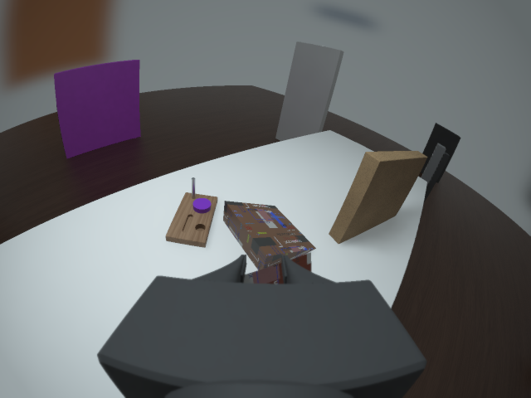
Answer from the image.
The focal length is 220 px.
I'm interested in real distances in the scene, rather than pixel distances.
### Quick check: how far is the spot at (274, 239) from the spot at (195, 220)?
Around 5.3 inches

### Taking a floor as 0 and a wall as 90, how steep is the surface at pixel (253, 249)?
Around 90 deg

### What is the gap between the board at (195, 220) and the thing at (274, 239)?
Around 0.7 inches

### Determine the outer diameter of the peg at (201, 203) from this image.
Around 1.3 inches

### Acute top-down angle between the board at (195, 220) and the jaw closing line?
Around 89 deg

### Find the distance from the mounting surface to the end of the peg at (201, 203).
Around 0.4 inches

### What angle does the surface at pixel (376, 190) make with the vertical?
Around 0 deg

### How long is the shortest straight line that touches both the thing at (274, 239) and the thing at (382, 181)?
Around 1.9 inches

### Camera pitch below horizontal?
Around 36 deg

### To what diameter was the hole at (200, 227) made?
Around 0.7 inches

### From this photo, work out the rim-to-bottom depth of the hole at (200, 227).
Around 0.4 inches

